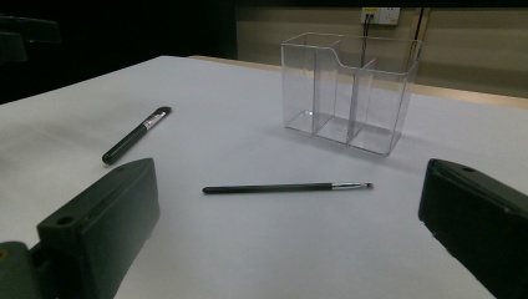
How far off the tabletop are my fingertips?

9.4 centimetres

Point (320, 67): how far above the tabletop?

8.1 centimetres

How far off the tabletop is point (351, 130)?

2.0 centimetres

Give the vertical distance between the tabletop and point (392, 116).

4.5 centimetres

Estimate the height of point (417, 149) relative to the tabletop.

0.0 centimetres

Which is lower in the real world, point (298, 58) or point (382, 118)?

point (382, 118)

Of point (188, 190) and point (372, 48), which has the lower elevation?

point (188, 190)

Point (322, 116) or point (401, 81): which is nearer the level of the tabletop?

point (322, 116)

